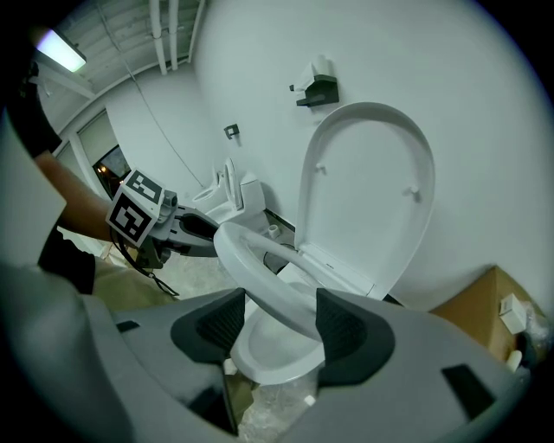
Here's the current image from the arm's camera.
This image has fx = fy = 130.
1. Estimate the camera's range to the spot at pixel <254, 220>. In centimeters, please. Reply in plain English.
Relative to the camera, the spot at pixel <254, 220> sits at a depth of 132.3 centimeters.
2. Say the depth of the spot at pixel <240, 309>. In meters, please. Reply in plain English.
The distance between the lens and the spot at pixel <240, 309> is 0.084 meters.
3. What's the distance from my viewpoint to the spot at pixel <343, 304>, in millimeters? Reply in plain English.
Along the camera's viewing axis, the spot at pixel <343, 304> is 62 millimeters out.
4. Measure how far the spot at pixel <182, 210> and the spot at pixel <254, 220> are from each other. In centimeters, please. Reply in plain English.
As the crow flies, the spot at pixel <182, 210> to the spot at pixel <254, 220> is 110.5 centimeters.
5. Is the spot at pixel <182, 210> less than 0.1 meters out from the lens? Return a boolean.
False
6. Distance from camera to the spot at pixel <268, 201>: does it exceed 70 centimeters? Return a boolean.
True
